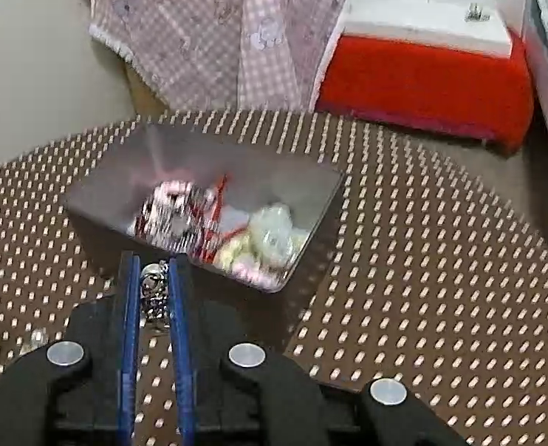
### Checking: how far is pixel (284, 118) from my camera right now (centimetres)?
I'd say 41.1 cm.

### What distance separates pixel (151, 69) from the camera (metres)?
Estimated at 1.117 m.

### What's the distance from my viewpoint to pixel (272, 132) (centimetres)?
Roughly 39.8 cm from the viewpoint.

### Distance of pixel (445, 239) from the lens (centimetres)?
It's about 30.7 cm away.

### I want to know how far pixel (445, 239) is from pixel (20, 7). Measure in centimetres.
Around 94.2 cm, point to point.

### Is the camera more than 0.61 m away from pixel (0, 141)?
yep

